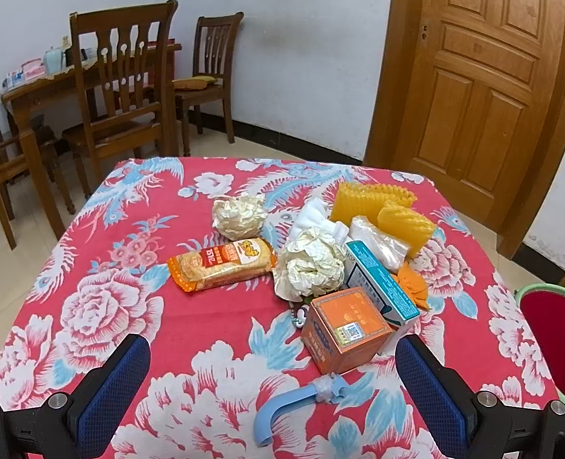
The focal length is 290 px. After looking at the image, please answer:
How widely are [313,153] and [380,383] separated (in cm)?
168.1

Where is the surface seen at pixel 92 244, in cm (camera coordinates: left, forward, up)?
(22.6, 29.8, -1.4)

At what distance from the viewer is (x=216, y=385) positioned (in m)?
0.19

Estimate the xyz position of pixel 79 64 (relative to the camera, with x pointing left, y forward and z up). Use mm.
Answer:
(677, 700, 580)

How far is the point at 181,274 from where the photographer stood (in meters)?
0.26

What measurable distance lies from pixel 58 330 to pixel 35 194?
76.75 inches

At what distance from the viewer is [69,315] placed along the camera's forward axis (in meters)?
0.22

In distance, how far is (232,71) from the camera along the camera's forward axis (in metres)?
1.80

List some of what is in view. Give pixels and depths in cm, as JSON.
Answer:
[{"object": "glossy snack wrapper", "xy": [220, 264], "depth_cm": 26.3}, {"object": "bent blue tube", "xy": [282, 407], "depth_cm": 17.0}, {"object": "orange box", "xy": [343, 330], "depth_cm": 18.1}, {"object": "table", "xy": [44, 307], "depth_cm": 21.8}, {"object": "teal-and-white carton", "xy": [381, 283], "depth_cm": 21.9}]

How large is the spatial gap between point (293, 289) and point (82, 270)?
8.99 inches

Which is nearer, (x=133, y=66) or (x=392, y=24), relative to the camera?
(x=133, y=66)

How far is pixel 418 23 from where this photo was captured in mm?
1143

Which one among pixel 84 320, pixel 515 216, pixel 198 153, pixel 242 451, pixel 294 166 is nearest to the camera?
pixel 242 451

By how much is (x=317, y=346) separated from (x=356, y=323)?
0.114ft

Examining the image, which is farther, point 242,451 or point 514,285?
point 514,285

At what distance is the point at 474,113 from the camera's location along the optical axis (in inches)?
48.23

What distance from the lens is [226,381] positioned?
19.5 centimetres

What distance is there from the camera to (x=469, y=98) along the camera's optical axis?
120.4 centimetres
